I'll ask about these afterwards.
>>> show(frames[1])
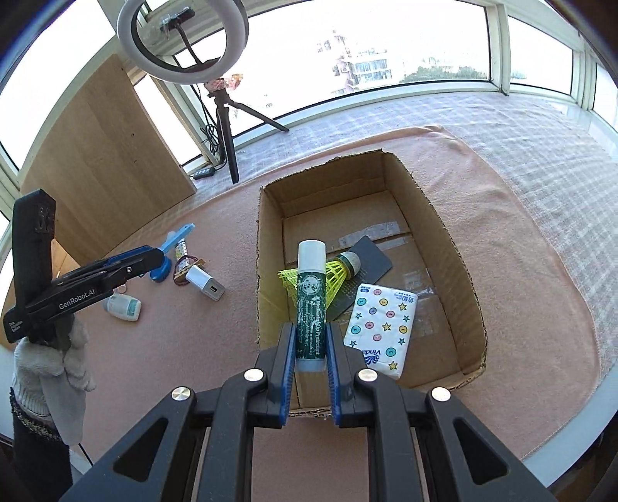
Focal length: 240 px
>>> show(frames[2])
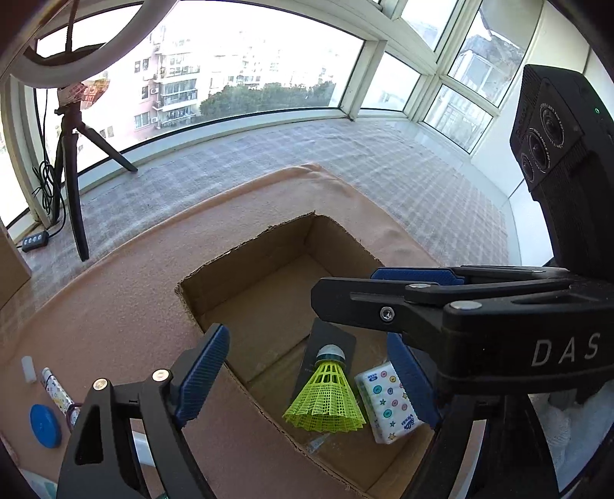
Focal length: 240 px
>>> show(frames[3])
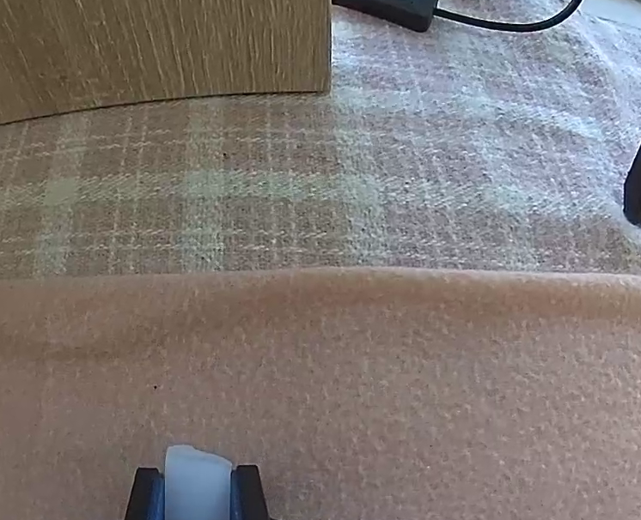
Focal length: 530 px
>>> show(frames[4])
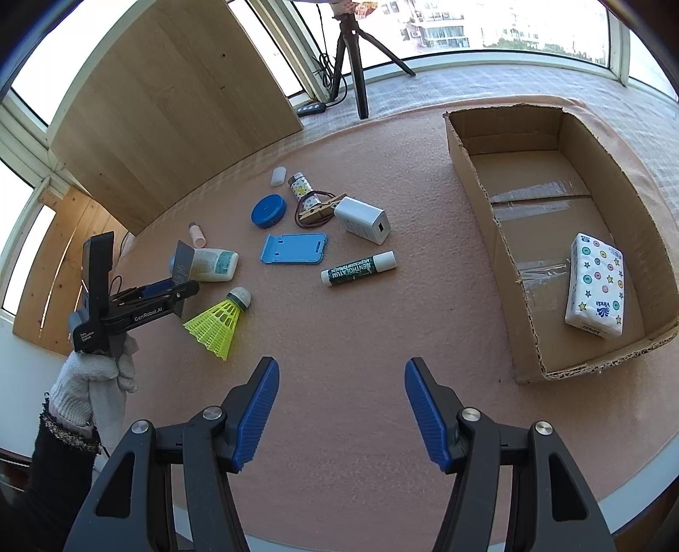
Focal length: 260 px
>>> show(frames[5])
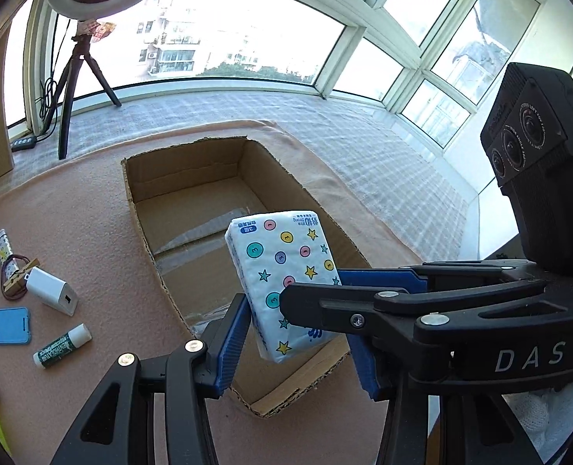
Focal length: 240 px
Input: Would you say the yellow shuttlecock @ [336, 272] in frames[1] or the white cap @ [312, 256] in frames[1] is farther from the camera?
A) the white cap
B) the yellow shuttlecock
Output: B) the yellow shuttlecock
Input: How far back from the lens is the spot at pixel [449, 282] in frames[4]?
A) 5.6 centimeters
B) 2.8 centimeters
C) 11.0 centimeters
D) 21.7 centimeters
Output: D) 21.7 centimeters
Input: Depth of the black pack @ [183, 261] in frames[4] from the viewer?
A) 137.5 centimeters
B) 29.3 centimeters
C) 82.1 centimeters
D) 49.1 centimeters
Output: B) 29.3 centimeters
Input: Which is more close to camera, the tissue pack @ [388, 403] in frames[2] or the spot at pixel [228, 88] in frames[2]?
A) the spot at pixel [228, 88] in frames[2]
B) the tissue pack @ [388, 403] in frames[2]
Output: B) the tissue pack @ [388, 403] in frames[2]
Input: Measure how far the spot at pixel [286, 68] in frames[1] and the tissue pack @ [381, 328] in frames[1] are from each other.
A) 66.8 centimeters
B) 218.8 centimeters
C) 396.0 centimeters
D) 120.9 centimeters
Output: A) 66.8 centimeters
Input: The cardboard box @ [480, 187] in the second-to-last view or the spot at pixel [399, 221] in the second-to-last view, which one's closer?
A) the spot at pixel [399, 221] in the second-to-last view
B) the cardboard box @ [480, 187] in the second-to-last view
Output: B) the cardboard box @ [480, 187] in the second-to-last view
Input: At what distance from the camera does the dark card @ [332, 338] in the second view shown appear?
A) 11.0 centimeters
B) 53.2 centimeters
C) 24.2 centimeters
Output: C) 24.2 centimeters
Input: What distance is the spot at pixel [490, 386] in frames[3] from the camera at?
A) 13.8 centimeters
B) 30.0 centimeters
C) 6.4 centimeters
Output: A) 13.8 centimeters
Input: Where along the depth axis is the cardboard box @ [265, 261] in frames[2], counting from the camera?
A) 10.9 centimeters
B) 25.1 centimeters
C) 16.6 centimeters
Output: B) 25.1 centimeters
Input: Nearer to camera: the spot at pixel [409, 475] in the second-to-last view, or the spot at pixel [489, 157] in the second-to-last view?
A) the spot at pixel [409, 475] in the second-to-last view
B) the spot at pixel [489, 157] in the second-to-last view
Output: A) the spot at pixel [409, 475] in the second-to-last view
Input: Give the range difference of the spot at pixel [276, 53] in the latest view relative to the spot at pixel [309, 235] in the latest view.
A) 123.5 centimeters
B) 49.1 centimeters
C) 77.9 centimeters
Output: B) 49.1 centimeters
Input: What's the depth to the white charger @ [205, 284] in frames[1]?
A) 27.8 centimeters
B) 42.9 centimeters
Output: A) 27.8 centimeters
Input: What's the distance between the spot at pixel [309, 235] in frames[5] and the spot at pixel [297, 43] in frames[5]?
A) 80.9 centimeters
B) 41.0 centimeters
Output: A) 80.9 centimeters
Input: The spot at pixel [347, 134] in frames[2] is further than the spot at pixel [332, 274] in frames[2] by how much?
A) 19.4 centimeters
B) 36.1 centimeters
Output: B) 36.1 centimeters
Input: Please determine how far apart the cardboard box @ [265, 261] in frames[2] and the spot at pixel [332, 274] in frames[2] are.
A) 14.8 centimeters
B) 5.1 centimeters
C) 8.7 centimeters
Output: C) 8.7 centimeters
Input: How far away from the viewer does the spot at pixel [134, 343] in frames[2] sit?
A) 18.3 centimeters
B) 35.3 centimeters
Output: A) 18.3 centimeters
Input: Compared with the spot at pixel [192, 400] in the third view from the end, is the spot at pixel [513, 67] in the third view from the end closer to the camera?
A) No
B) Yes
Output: A) No
